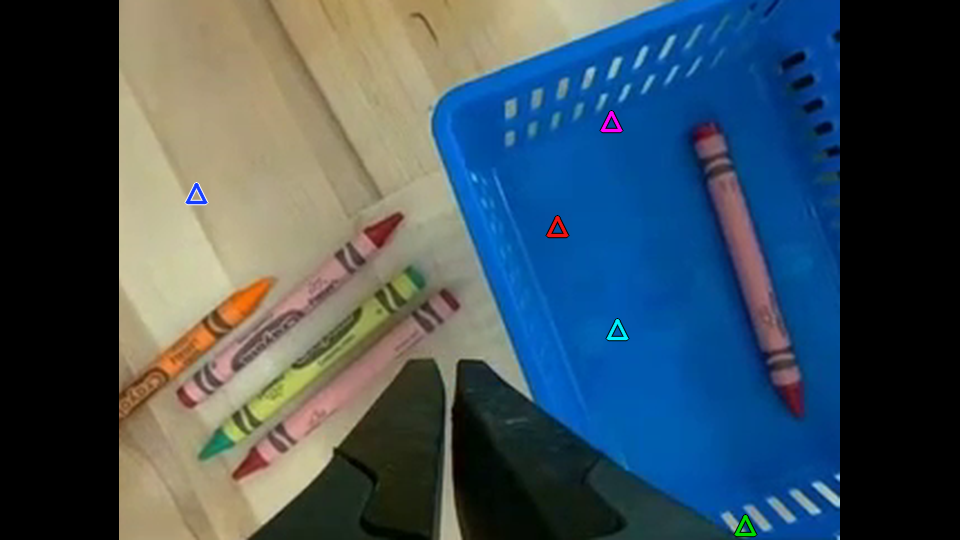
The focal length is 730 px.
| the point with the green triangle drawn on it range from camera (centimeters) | 22.2 |
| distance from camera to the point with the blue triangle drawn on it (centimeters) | 22.8 |
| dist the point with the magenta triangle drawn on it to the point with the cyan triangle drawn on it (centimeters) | 6.3 |
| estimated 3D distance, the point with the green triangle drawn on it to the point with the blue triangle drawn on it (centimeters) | 19.7 |
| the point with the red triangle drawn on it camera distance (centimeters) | 22.9 |
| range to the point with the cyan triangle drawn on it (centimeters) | 23.0 |
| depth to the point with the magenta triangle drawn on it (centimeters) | 22.8 |
